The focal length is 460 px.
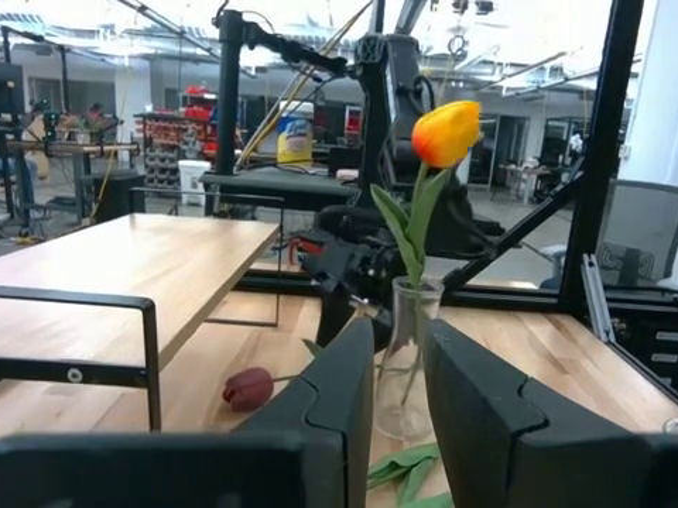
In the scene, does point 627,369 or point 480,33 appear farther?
point 480,33

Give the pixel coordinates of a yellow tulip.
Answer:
(447,133)

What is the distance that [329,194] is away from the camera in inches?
38.70

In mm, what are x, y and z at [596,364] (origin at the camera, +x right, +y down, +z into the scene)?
(335, 144, 574)

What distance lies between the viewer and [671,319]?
749 millimetres

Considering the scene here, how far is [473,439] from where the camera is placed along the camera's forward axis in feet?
0.231

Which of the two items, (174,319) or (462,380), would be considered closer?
(462,380)

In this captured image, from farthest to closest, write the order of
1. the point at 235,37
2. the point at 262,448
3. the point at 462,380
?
the point at 235,37 → the point at 462,380 → the point at 262,448

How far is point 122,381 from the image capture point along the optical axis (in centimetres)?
25.7

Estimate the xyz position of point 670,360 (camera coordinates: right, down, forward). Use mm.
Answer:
(582, 187, 770)

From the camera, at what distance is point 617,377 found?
0.546 metres

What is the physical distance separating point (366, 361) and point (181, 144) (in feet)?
12.405

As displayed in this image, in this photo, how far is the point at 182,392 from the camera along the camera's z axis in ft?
1.557

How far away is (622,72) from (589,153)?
0.122 metres

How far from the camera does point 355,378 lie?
0.239 ft

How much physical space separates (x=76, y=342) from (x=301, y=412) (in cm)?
25.6

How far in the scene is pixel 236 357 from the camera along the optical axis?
21.67 inches

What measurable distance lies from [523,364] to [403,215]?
0.312 m
